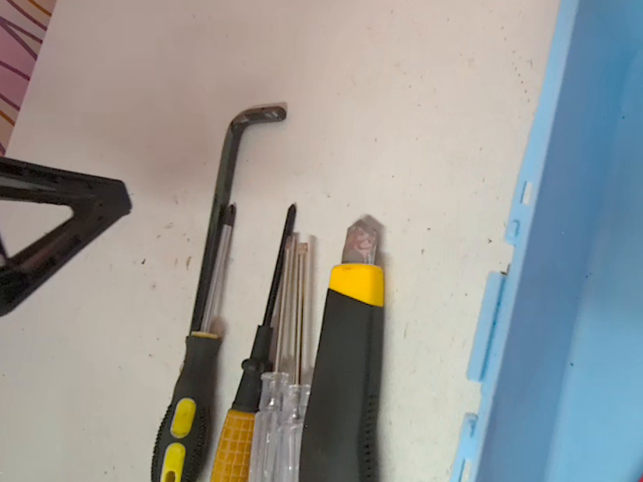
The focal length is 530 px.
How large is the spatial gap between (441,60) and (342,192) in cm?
8.6

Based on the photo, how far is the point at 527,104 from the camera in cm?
23.1

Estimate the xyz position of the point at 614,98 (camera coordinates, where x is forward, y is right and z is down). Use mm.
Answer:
(192, 119, -55)

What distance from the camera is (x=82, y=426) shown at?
41.2 cm

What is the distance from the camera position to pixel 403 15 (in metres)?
0.29

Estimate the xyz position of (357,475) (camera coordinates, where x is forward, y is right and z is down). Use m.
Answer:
(0.239, 0.018, 0.098)

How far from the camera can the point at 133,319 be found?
0.40 meters

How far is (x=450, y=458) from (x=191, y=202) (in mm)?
238

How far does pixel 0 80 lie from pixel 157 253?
35.1 cm

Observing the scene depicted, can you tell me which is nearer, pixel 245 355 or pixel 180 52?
pixel 245 355

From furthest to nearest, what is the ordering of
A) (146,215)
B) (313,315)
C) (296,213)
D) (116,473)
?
(146,215)
(116,473)
(296,213)
(313,315)

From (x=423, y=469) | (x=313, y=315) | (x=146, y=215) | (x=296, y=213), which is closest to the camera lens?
(x=423, y=469)

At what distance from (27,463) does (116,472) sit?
4.19 inches

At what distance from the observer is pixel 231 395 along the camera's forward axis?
0.32 meters

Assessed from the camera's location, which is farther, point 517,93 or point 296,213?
point 296,213

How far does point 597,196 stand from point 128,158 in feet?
1.17

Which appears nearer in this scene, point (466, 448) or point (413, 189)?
point (466, 448)

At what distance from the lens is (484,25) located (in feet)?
0.84

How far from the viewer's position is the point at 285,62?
0.35 m

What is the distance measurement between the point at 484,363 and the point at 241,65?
0.29 metres

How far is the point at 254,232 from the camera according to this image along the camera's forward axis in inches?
13.32

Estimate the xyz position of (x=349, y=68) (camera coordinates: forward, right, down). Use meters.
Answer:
(0.312, 0.019, -0.095)

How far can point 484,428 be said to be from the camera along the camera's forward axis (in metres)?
0.15
